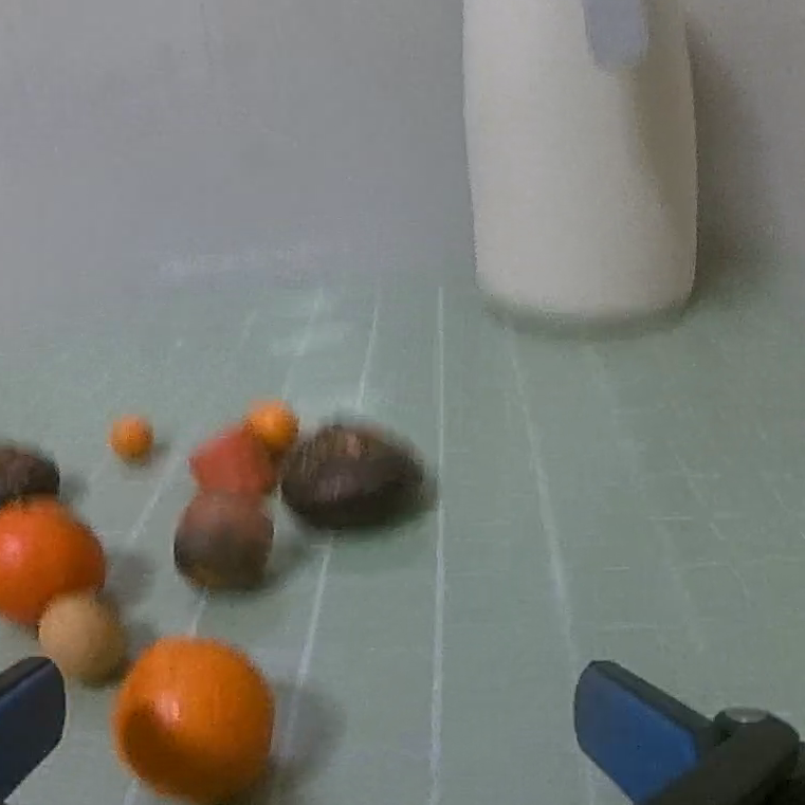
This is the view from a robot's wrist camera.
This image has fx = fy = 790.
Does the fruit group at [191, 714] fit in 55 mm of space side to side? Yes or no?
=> yes
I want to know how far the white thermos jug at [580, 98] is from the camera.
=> roughly 325 mm
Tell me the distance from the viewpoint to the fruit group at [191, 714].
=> roughly 160 mm
